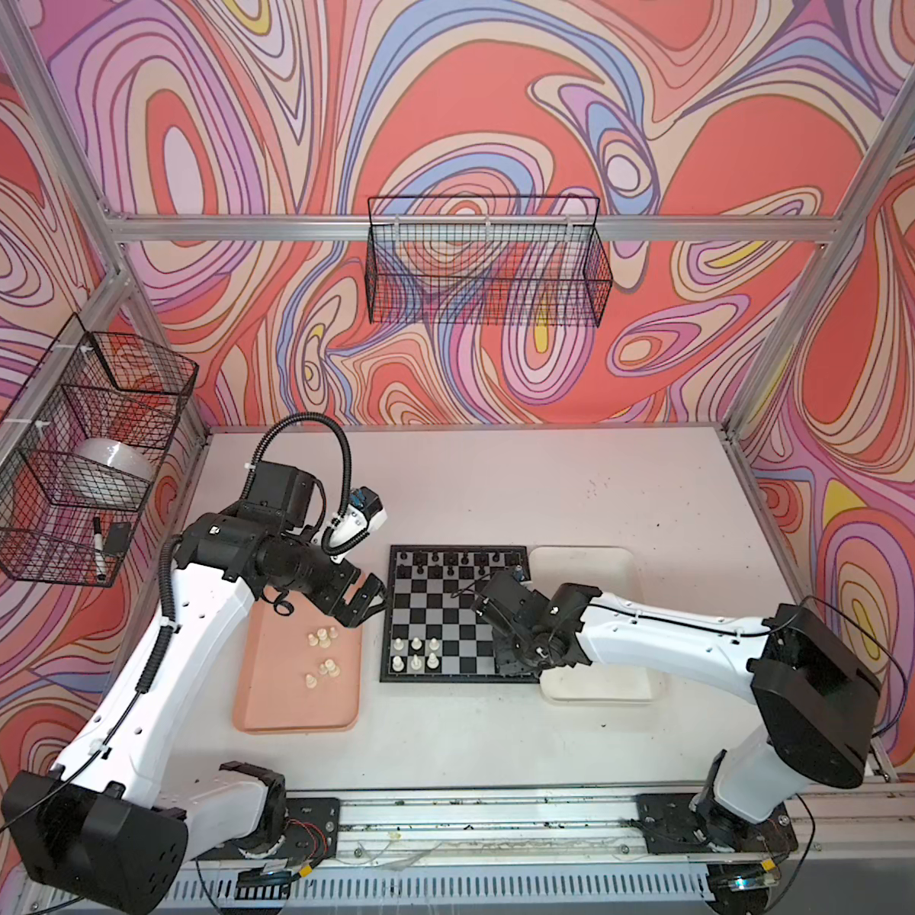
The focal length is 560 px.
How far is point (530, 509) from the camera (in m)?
1.100
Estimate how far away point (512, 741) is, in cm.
82.8
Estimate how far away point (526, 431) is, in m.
1.268
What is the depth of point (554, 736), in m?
0.831
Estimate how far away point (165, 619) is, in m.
0.461
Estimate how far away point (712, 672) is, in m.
0.498
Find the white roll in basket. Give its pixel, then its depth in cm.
(97, 470), 70.6 cm
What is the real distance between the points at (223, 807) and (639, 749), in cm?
58.3
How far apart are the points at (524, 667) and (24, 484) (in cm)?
69.3
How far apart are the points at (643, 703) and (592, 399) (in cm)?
64.8
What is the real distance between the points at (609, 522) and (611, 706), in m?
0.356
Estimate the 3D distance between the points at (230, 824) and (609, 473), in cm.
89.3
